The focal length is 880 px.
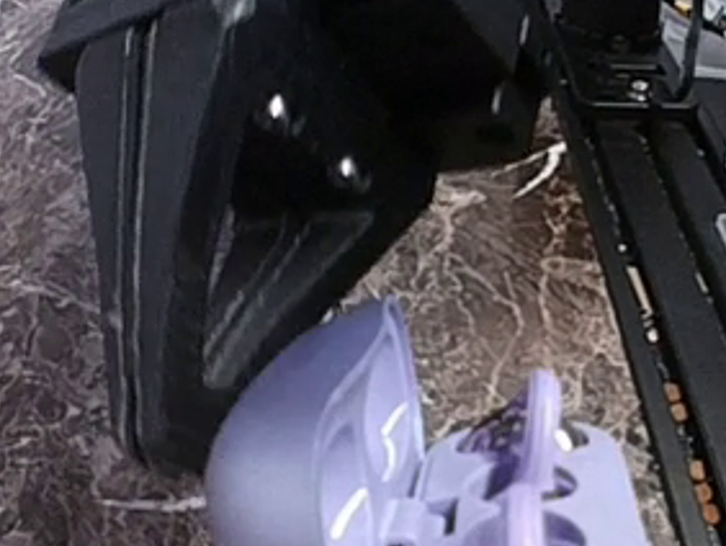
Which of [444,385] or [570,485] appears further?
[444,385]

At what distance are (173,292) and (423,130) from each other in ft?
0.198

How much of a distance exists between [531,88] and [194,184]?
0.070 m

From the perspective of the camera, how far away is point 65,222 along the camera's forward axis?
15.34 inches

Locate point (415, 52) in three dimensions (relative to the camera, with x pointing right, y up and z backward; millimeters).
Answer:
(9, 41, -160)

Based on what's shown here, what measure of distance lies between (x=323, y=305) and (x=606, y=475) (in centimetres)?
8.3

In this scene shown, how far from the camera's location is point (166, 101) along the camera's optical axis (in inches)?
5.84

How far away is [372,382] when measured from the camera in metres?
0.094

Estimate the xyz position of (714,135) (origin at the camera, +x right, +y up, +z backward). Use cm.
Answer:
(18.7, 7.2, -44.1)

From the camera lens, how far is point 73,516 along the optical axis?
267 millimetres

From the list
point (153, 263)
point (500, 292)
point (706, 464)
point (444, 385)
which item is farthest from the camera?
point (500, 292)

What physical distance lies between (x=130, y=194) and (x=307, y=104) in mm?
36

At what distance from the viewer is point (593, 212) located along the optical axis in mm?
390

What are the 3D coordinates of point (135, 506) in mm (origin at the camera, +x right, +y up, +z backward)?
(-74, -74, -272)

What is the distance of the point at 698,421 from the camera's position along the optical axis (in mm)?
291

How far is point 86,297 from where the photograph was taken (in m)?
0.351

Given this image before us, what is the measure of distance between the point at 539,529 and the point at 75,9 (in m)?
0.152

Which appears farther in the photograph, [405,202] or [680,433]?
[680,433]

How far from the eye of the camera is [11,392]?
1.015 ft

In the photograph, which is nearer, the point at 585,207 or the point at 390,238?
the point at 390,238

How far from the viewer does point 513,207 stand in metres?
0.395

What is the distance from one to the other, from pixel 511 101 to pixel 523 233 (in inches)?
8.58

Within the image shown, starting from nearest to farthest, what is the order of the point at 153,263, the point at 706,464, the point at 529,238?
1. the point at 153,263
2. the point at 706,464
3. the point at 529,238
